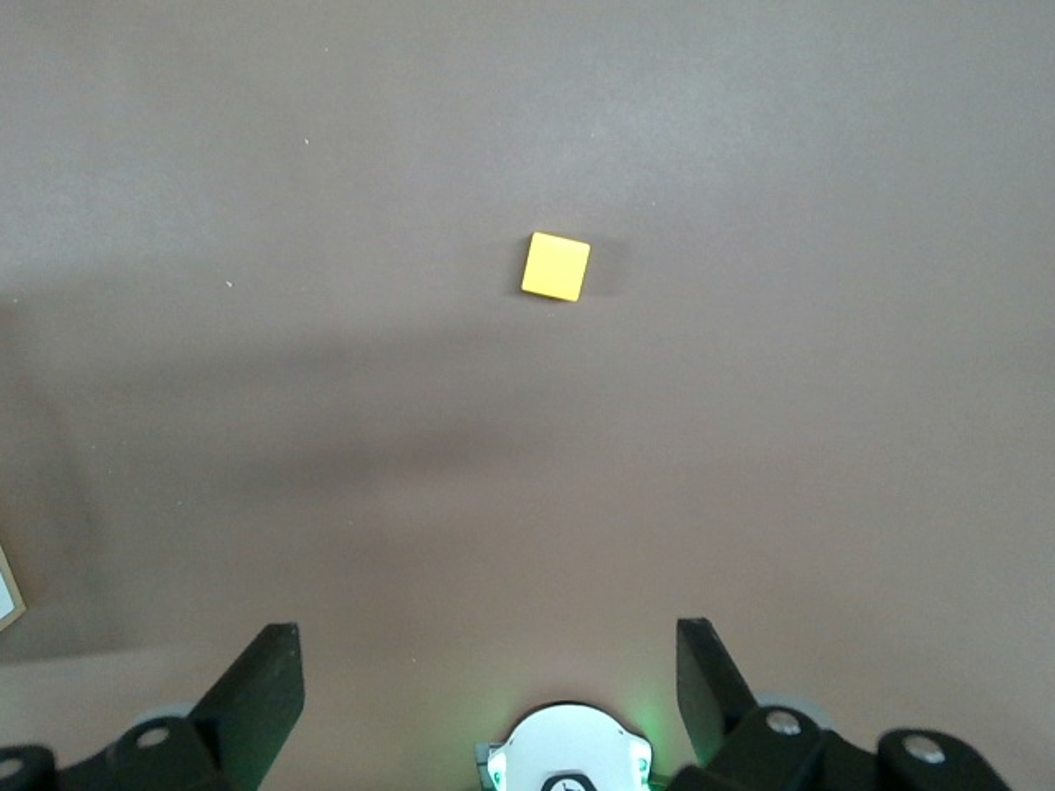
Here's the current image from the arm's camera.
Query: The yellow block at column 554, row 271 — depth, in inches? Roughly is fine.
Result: 22 inches
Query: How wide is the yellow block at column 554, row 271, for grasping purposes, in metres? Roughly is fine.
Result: 0.05 metres
